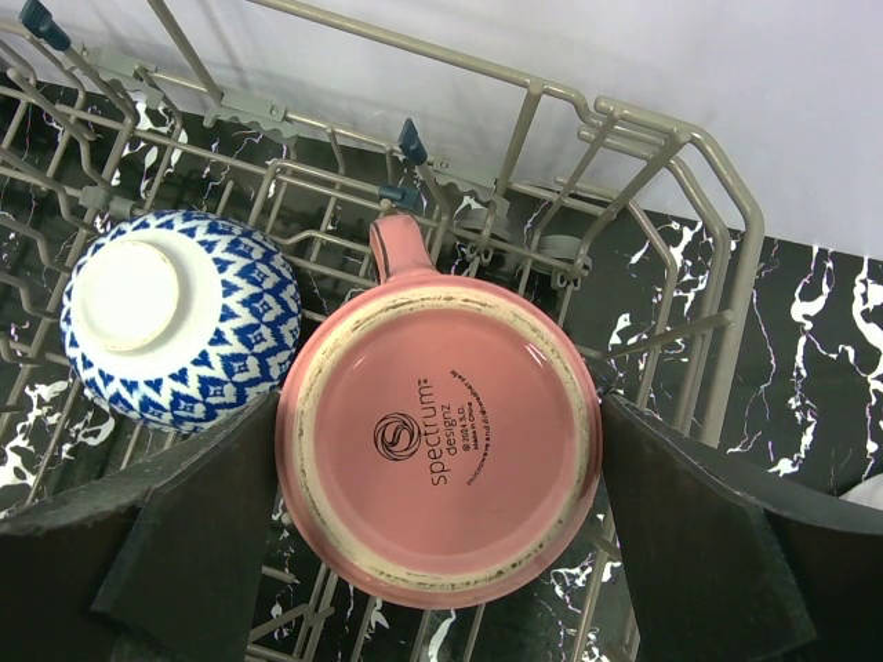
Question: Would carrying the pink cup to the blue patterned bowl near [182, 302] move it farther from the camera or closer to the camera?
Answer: farther

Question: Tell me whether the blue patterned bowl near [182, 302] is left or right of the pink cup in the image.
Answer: left

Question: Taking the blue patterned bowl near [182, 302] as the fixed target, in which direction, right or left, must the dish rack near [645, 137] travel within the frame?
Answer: left

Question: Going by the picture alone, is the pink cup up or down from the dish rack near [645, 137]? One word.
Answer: down

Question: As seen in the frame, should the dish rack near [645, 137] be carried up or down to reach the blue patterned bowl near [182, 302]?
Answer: down

